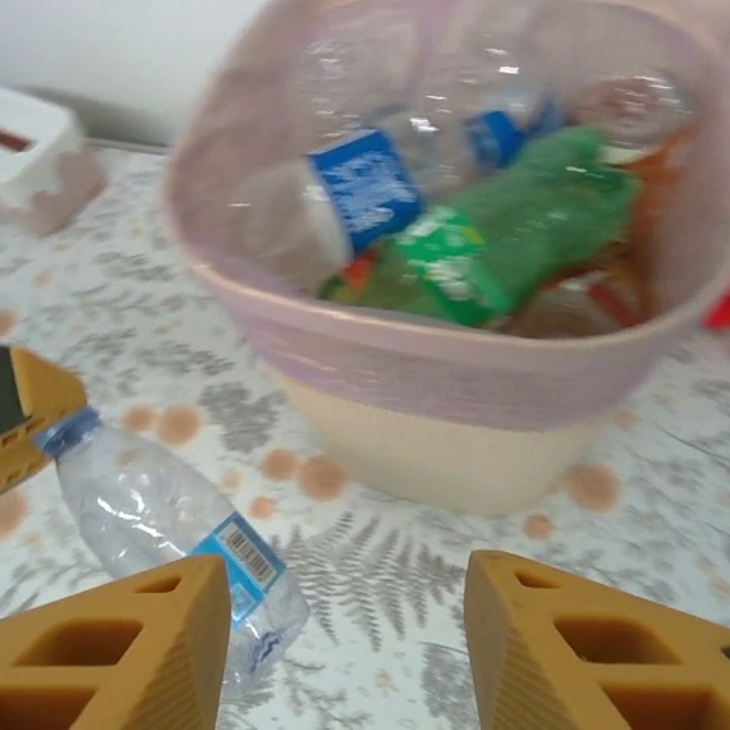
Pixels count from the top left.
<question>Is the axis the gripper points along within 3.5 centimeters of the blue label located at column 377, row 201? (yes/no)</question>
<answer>yes</answer>
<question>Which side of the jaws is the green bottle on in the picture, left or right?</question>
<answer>right</answer>
